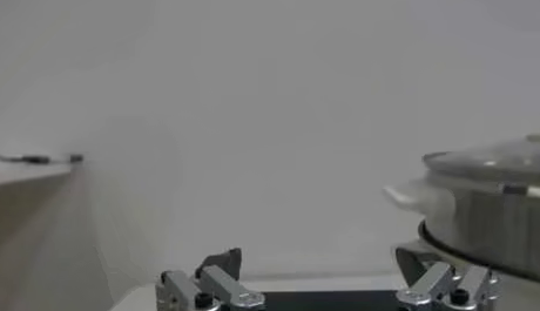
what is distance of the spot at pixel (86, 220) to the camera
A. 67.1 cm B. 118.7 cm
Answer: A
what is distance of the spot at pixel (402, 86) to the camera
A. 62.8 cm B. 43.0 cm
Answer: A
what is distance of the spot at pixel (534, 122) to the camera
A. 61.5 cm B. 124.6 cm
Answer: A
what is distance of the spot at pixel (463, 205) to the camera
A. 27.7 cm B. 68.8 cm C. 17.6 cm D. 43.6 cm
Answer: A
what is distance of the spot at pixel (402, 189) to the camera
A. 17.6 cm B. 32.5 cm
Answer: B
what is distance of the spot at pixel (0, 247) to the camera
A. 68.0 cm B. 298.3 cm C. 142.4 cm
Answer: A
